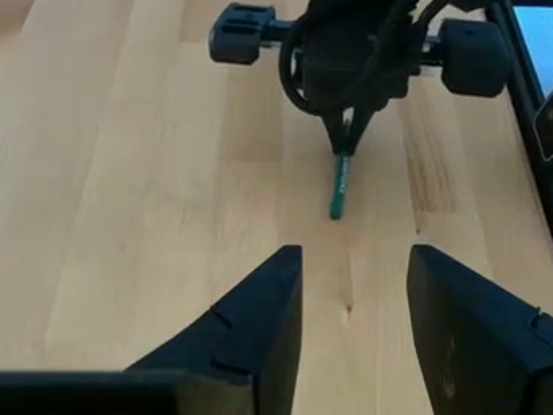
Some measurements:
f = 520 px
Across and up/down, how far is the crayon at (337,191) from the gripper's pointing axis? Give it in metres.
right 0.01; down 0.07

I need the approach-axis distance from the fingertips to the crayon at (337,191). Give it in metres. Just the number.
0.25

